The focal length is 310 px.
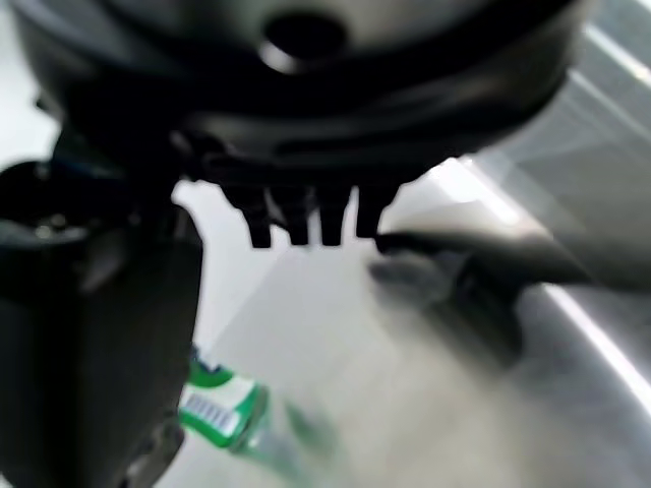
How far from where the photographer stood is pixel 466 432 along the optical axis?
0.100m

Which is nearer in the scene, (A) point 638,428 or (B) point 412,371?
(A) point 638,428

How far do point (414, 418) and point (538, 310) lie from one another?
0.058 meters

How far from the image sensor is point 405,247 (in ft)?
0.534

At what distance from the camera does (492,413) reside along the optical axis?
0.099 m

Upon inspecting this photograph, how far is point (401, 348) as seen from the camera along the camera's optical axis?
13.4cm

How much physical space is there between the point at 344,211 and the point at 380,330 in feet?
0.204

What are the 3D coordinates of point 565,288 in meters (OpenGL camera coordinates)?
(0.077, -0.011, -0.099)

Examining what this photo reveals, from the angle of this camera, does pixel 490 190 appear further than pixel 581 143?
Yes

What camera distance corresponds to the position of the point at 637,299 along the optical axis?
0.083 metres

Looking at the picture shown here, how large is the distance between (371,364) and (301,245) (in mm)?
65

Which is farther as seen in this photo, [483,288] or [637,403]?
[483,288]

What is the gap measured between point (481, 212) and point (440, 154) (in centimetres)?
8.3

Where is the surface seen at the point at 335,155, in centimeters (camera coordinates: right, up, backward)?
(0.2, 2.0, -6.2)

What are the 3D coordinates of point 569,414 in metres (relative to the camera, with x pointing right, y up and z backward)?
(0.069, -0.045, -0.086)

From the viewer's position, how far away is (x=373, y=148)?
0.198 feet

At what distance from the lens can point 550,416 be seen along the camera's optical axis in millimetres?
89

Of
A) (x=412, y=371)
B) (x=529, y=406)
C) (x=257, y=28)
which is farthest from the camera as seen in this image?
(x=412, y=371)

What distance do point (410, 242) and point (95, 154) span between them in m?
0.135

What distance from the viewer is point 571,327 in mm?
94

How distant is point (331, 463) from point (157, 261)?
0.116m

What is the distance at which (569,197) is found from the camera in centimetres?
10.3

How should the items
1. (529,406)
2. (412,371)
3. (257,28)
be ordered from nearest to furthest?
(257,28) → (529,406) → (412,371)
